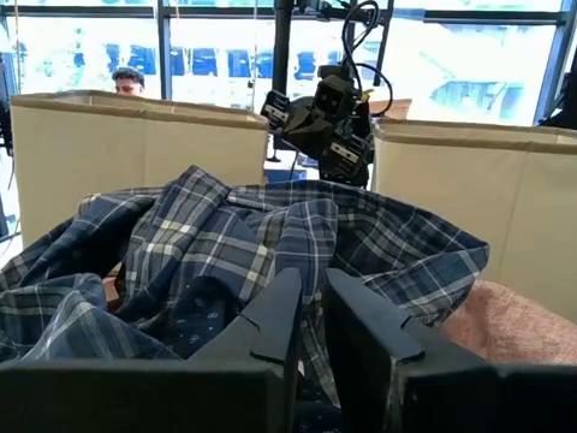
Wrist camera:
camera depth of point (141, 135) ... 425 millimeters
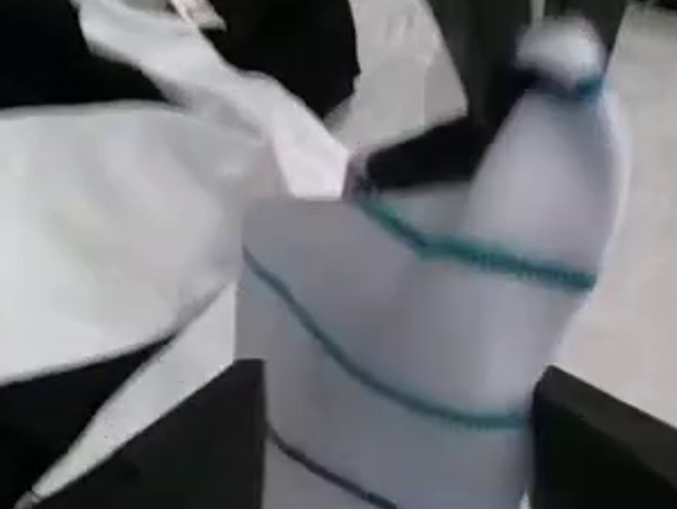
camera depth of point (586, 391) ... 93 millimeters
